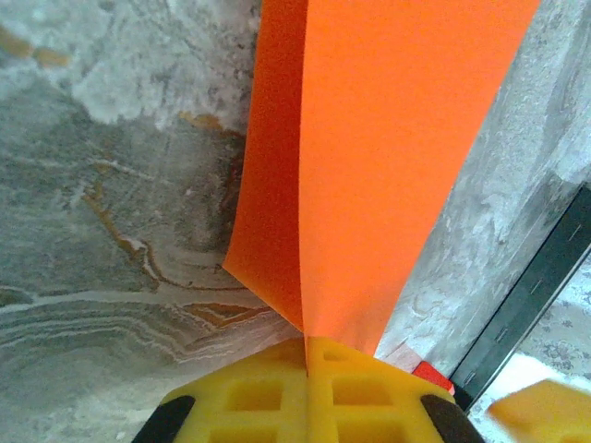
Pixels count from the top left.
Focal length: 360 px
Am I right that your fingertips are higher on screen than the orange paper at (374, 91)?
no

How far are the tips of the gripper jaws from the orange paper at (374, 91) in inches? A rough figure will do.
3 in

